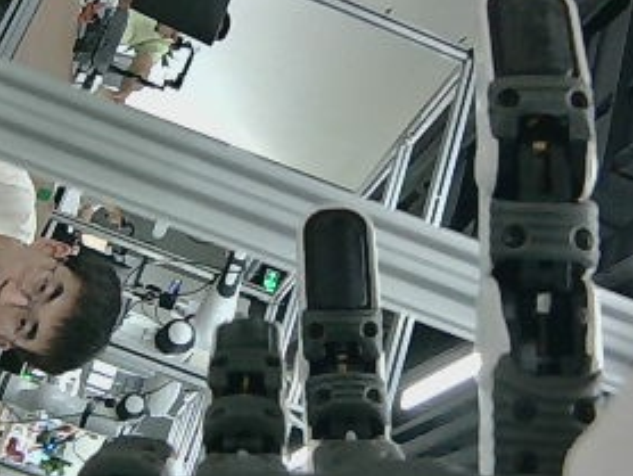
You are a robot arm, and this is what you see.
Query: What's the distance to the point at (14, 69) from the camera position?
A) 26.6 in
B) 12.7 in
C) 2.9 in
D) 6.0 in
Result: A
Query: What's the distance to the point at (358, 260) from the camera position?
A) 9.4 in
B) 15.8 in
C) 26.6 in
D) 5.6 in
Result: A
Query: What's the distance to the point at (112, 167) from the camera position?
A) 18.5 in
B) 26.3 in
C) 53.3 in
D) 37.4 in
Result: B
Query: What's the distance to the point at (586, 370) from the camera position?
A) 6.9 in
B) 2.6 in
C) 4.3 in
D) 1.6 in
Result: A
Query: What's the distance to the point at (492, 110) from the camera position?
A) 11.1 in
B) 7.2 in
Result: B
